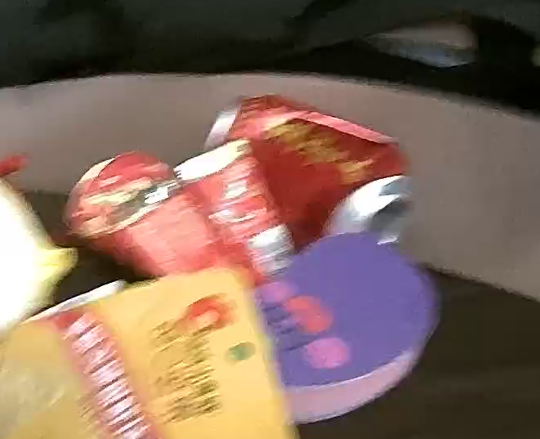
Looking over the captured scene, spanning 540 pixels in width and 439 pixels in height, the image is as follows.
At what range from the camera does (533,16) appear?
17.8cm

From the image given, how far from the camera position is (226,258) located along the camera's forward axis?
0.23 m

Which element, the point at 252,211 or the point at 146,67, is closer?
the point at 252,211

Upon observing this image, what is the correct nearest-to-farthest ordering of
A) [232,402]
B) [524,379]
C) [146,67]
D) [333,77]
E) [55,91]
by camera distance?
[232,402]
[524,379]
[333,77]
[146,67]
[55,91]

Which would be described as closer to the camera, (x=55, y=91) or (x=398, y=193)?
(x=398, y=193)

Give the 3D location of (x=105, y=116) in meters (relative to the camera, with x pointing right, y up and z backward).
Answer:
(-0.115, 0.079, -0.350)

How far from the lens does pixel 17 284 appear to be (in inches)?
8.72

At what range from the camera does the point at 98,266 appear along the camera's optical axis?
299mm

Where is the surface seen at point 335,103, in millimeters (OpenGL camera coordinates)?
(37, 65, -274)

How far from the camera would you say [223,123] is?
10.07 inches

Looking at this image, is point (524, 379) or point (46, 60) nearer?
point (524, 379)

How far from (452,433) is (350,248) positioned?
0.307ft

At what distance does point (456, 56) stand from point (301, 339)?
0.16m

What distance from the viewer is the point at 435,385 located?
0.21 metres

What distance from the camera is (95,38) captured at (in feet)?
0.98

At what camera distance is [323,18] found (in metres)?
0.25

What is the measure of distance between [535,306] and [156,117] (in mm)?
263

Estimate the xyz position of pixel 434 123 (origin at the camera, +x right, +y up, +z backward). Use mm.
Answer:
(86, 53, -253)

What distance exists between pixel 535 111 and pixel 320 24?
11.5 cm

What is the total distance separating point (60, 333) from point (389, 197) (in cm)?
17.0

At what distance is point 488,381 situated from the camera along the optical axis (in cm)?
21.4

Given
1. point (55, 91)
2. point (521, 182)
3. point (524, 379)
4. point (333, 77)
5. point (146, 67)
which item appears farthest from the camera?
point (55, 91)

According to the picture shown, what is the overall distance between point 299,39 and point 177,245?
129 mm
